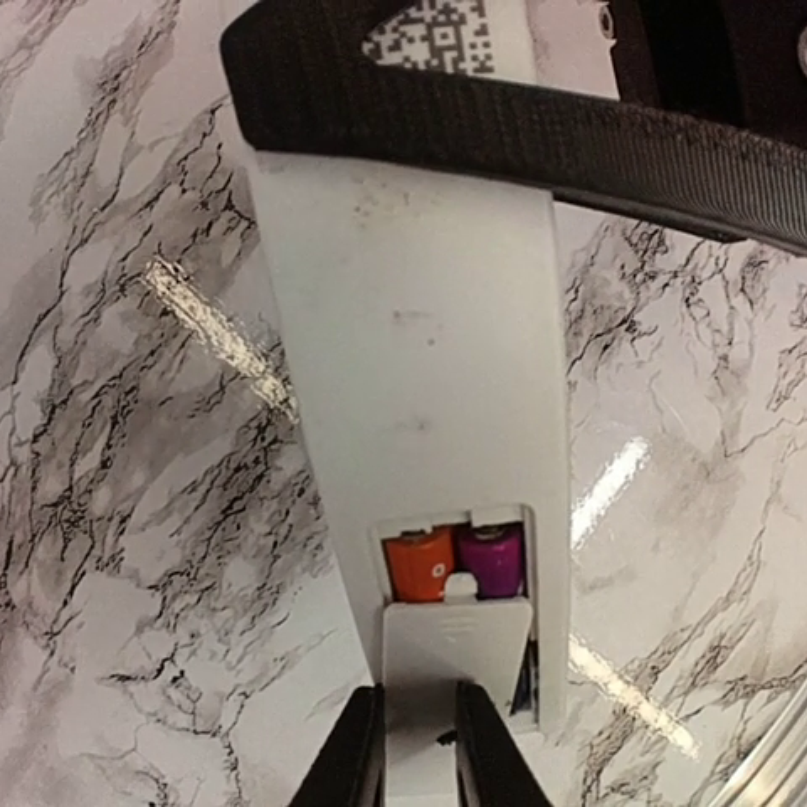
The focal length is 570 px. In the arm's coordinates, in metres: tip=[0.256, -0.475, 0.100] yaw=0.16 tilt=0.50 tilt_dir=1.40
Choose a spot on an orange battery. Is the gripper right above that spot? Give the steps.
Orange battery: at (421, 559)
Where the gripper would land: (419, 710)
Error right in the picture ≈ -0.002 m
Error up in the picture ≈ 0.032 m
Picture right, in the arm's axes = (cos(yaw), sin(yaw)) = (cos(0.16), sin(0.16)) = (0.987, 0.159)
Picture up, in the arm's axes = (-sin(yaw), cos(yaw)) = (-0.159, 0.987)
Move = error right × picture right + error up × picture up = -0.002 × (0.987, 0.159) + 0.032 × (-0.159, 0.987) = (-0.007, 0.031) m
New position = tip + move = (0.256, -0.475) + (-0.007, 0.031) = (0.249, -0.444) m
Length of the move = √((-0.007)² + 0.031²) = 0.032 m
Lined up (within 0.02 m)? 0.032 ≥ 0.02, so no
